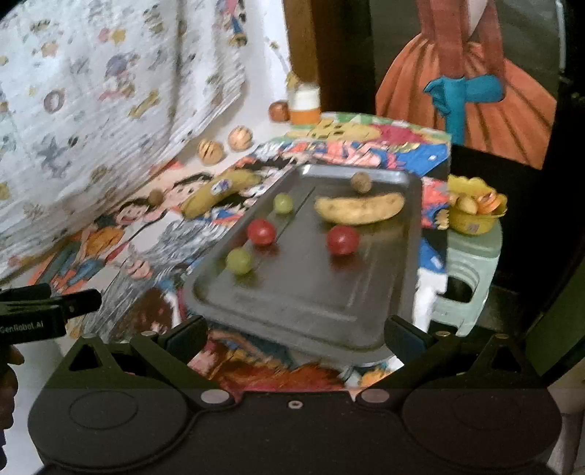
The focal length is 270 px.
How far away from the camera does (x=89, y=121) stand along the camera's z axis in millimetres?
295

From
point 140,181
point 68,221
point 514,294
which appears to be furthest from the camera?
point 514,294

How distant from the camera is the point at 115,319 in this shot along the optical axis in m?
0.23

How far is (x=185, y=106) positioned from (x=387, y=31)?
629 mm

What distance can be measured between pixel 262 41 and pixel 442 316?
0.99m

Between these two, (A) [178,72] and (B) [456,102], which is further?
(B) [456,102]

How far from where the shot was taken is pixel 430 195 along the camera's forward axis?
1.092ft

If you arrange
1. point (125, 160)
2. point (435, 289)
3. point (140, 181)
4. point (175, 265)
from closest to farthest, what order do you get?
point (435, 289) → point (175, 265) → point (125, 160) → point (140, 181)

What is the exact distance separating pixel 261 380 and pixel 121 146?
420mm

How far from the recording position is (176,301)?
0.790ft

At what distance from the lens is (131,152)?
38.6cm

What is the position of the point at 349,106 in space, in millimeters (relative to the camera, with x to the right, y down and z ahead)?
(183, -494, 823)

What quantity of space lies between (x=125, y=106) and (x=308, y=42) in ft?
1.58

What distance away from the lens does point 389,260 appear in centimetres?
25.7

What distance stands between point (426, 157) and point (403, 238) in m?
0.19

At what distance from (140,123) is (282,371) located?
17.63 inches

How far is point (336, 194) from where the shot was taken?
0.36m

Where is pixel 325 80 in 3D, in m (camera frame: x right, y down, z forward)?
(0.082, -0.473, 0.647)

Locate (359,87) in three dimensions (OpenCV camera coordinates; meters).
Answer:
(0.210, -0.544, 0.767)

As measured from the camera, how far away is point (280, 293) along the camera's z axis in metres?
0.25

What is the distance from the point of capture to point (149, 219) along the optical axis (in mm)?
379

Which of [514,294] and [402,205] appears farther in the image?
[514,294]
